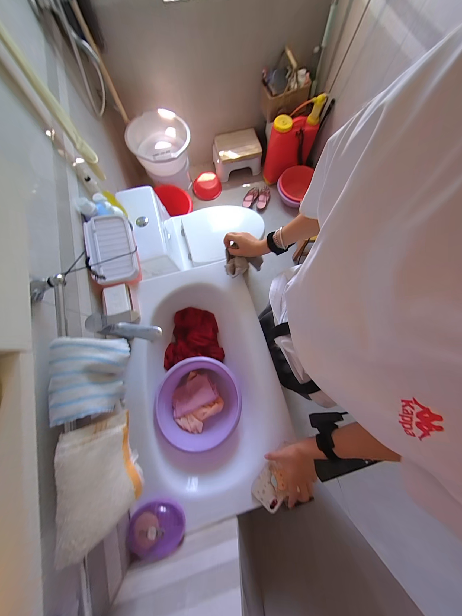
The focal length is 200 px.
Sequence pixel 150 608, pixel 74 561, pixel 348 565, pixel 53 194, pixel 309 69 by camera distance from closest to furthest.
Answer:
1. pixel 74 561
2. pixel 150 608
3. pixel 348 565
4. pixel 53 194
5. pixel 309 69

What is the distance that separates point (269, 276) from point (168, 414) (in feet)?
3.849

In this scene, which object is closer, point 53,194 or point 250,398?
point 250,398

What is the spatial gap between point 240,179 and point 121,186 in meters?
0.972

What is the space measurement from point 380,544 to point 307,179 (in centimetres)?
255.3

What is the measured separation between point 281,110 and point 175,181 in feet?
3.140

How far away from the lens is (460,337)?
0.490ft

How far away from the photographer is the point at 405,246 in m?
0.177

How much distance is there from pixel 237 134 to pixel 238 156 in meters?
0.172

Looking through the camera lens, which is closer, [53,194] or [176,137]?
[53,194]

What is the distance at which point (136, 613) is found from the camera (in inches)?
13.50

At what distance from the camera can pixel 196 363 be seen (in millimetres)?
631

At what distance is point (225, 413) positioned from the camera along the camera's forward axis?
2.065 ft

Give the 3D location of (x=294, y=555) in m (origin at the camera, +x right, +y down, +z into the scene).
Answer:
(0.206, 0.798, 0.630)

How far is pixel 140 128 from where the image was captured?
1.261 m

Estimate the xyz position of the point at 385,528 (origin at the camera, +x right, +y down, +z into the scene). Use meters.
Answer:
(0.976, 1.397, 1.240)

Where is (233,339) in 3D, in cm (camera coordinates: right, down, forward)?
(0.8, 11.6, 72.5)

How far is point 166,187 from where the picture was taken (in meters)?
1.285

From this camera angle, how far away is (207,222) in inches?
48.43

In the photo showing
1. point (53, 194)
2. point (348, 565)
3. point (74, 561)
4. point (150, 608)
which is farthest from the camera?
point (53, 194)

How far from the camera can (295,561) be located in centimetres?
61.3

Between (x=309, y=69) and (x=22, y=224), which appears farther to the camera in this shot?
(x=309, y=69)
